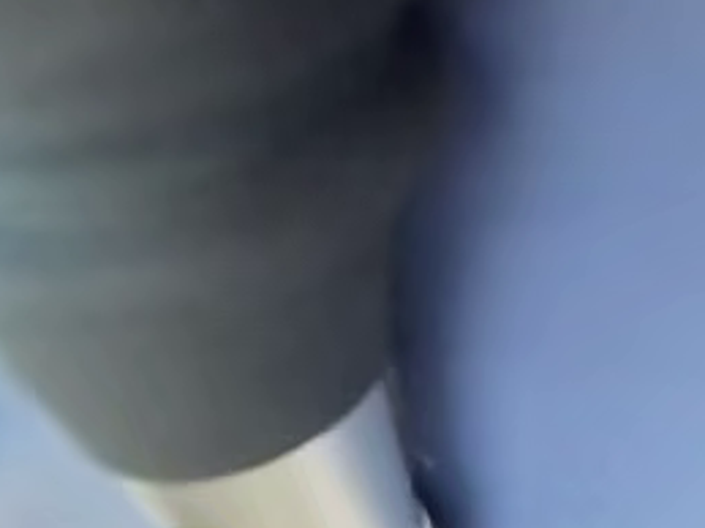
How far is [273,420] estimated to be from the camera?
0.087 meters

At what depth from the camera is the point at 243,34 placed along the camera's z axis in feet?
0.209

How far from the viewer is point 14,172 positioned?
7.1 cm

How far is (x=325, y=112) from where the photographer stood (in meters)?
0.070

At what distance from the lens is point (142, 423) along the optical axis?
0.286 feet

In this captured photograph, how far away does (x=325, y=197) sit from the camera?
74mm

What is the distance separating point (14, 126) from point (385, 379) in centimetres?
5.3

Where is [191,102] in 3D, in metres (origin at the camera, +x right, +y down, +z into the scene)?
(-0.011, -0.012, 0.066)

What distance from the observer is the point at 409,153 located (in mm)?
77

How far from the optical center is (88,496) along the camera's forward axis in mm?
155

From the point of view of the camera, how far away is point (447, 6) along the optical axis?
7.7cm

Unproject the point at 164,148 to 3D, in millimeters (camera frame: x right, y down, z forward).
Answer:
(-13, -8, 68)

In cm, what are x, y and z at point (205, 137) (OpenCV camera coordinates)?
(-1.1, -0.9, 6.8)
